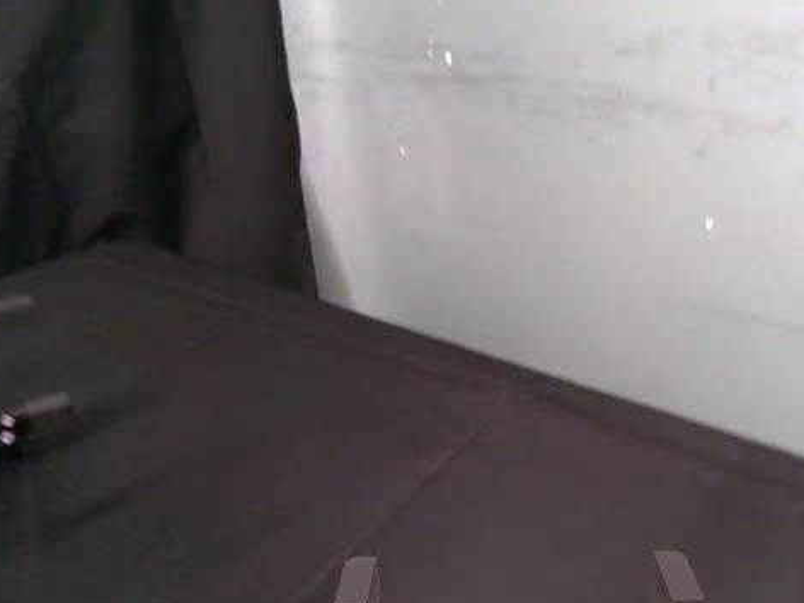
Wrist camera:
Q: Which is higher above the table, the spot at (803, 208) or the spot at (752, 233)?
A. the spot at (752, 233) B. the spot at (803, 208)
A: B
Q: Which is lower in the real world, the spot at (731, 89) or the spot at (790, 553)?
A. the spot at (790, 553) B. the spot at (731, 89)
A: A
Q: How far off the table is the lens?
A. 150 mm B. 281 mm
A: B
